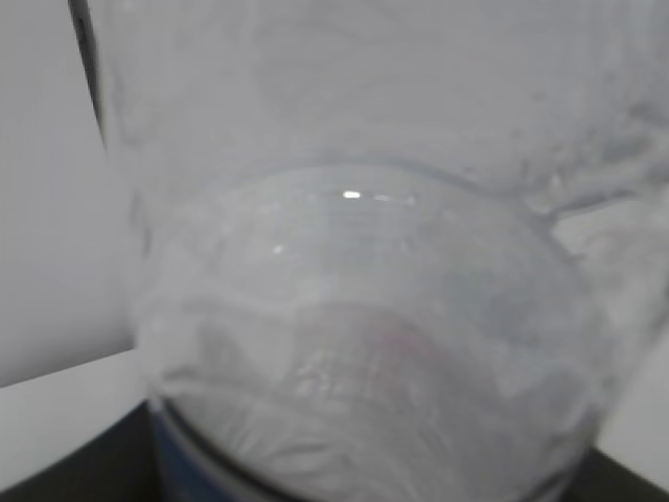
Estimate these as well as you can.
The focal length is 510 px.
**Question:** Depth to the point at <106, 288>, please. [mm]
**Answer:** Roughly 272 mm from the viewpoint.

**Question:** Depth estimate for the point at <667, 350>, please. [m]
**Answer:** 0.261 m or so.

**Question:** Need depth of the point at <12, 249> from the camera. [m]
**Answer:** Close to 0.243 m.

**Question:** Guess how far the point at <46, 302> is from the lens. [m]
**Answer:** Maybe 0.262 m.

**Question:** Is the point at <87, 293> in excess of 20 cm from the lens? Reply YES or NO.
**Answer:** YES

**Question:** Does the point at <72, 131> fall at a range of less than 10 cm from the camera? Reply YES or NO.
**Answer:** NO

